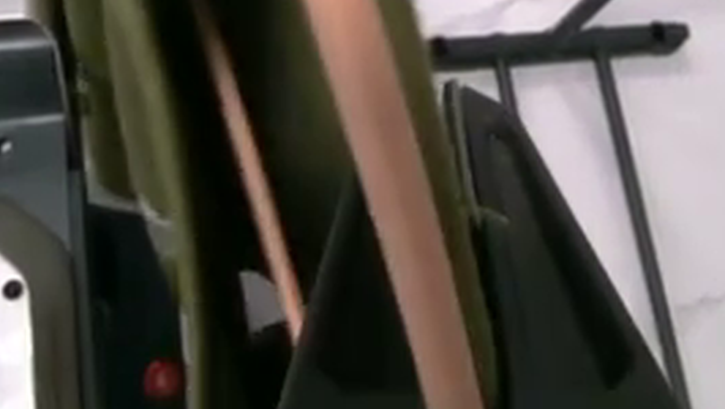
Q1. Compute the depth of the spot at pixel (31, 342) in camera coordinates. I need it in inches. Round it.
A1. 13

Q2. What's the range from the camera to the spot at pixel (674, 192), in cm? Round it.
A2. 114

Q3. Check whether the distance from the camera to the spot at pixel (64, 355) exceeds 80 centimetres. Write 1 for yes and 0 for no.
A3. 0

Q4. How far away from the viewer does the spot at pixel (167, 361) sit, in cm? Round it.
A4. 73

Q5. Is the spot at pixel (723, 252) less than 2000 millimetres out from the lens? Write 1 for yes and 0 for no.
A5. 1

